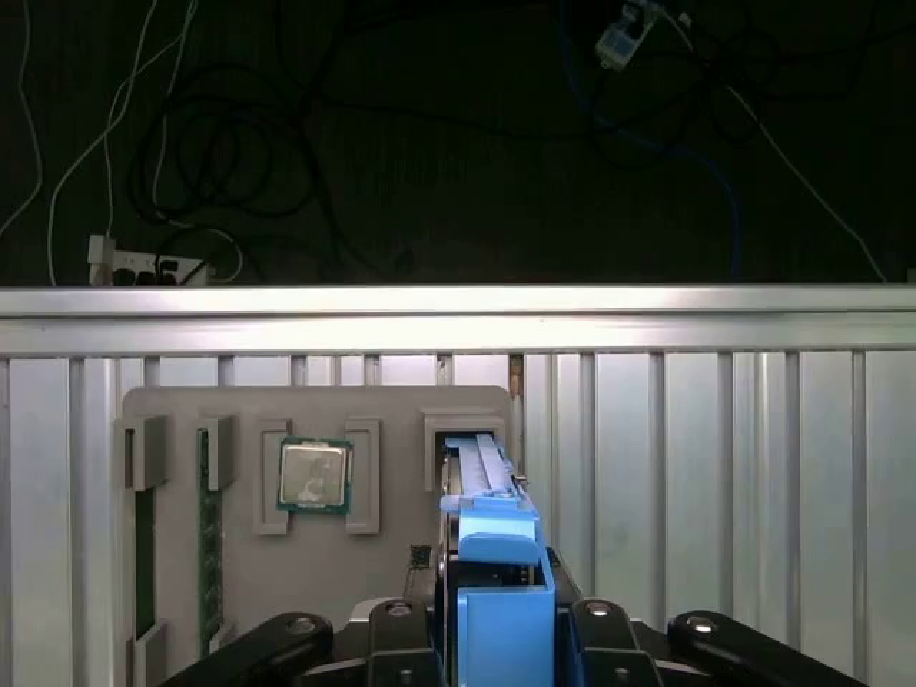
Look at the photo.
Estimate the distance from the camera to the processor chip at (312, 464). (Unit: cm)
29.0
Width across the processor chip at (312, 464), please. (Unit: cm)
3.4
